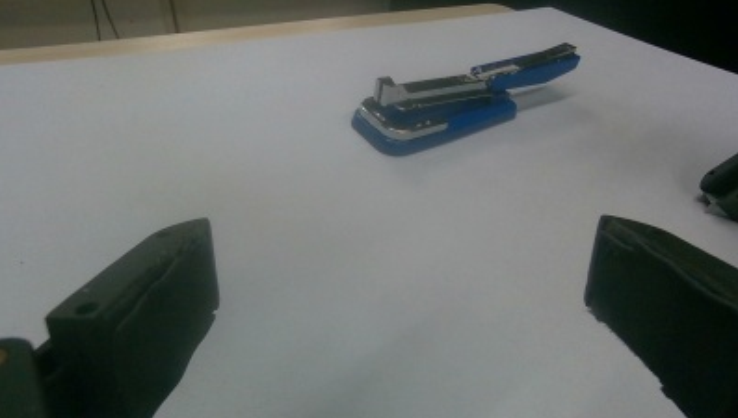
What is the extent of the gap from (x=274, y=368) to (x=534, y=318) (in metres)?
0.117

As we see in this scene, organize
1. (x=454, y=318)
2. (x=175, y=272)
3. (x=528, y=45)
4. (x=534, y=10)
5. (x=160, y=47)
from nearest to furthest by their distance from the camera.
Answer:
(x=175, y=272), (x=454, y=318), (x=160, y=47), (x=528, y=45), (x=534, y=10)

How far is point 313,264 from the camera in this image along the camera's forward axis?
0.193 metres

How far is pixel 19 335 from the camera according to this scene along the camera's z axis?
15.0 cm

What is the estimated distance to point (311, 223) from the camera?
214 mm

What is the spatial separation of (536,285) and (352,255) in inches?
3.61

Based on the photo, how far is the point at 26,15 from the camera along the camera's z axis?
1072mm

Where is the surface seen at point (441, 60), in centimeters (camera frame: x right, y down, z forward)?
(7.3, -15.0, 40.7)

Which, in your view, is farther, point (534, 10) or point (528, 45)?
point (534, 10)

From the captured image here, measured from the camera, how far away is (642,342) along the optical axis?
7.6cm

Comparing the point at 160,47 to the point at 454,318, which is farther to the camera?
the point at 160,47

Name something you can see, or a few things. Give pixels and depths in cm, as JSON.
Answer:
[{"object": "stapler", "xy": [450, 110], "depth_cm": 29.6}]

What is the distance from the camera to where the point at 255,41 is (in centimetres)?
39.4

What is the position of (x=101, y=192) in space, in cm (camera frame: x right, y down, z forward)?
(-14.5, -0.9, 21.3)

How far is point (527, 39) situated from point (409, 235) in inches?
15.03

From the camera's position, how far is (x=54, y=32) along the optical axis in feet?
3.688

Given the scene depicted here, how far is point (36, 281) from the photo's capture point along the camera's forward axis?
168 millimetres

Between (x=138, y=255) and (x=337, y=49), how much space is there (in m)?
0.369
